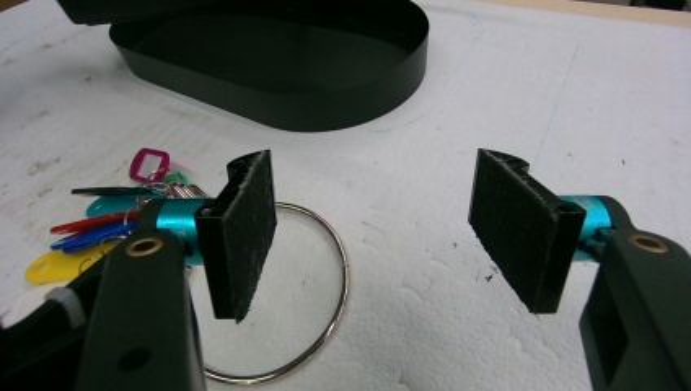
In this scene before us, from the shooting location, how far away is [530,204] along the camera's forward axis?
0.265 feet

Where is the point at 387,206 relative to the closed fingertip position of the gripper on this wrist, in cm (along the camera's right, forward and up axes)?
(1.3, 7.1, 0.3)

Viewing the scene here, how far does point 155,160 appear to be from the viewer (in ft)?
0.713

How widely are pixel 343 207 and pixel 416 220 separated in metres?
0.038

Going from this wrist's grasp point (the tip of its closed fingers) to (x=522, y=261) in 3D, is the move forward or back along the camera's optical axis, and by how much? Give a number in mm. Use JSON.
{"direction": "back", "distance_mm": 27}

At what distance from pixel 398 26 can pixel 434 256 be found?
0.700 ft

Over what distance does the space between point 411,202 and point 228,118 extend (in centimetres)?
14.8

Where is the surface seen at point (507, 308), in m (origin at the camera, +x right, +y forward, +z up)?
(0.066, 0.142, -0.045)

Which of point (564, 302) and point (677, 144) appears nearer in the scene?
point (564, 302)

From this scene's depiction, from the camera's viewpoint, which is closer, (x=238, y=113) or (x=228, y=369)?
(x=228, y=369)

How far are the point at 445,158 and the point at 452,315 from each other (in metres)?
0.092

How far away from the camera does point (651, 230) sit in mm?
156

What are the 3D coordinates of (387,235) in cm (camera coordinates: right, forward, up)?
(2.1, 17.1, -1.9)

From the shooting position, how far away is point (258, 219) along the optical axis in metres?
0.096

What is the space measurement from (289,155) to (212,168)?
48 millimetres

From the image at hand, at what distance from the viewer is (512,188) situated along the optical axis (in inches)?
3.50

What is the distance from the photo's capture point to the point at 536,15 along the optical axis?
0.300 m

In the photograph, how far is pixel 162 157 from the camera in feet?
0.676

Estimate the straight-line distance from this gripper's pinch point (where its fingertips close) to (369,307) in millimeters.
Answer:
53

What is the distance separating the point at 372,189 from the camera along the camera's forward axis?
0.629ft

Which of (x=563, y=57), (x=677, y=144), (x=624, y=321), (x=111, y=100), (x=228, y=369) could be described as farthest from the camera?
(x=111, y=100)

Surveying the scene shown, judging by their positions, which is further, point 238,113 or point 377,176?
point 238,113

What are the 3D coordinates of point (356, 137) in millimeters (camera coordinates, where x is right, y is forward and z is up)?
(7, 222, 37)

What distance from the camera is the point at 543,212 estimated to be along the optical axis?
76 millimetres

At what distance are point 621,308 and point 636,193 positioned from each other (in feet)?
0.480

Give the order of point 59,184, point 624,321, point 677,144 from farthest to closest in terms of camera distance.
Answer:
1. point 59,184
2. point 677,144
3. point 624,321

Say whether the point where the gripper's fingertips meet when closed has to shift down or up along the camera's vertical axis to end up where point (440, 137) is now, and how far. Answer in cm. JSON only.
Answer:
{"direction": "up", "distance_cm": 4.4}
